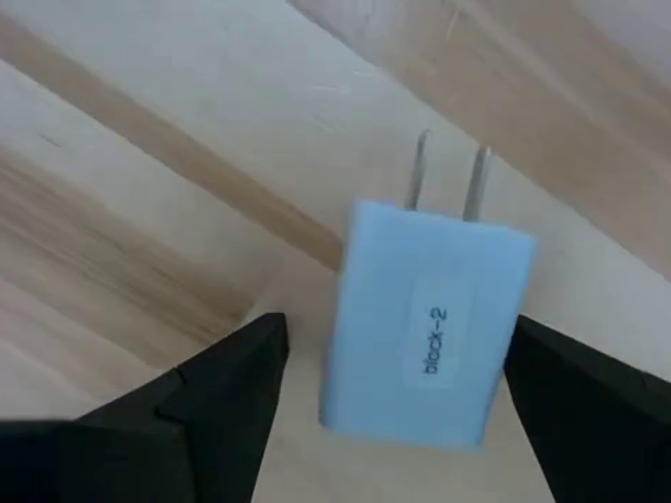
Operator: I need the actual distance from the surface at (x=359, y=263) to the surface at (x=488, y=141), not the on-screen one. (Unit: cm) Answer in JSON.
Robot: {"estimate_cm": 4.4}
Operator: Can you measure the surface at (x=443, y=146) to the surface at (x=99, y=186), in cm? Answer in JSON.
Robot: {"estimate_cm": 7.6}
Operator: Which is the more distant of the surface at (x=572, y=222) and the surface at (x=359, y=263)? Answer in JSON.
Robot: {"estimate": "surface at (x=572, y=222)"}
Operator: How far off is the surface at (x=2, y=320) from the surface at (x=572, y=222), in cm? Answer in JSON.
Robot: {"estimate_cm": 13.3}
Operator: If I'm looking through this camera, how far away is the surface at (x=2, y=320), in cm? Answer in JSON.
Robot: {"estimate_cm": 10.5}
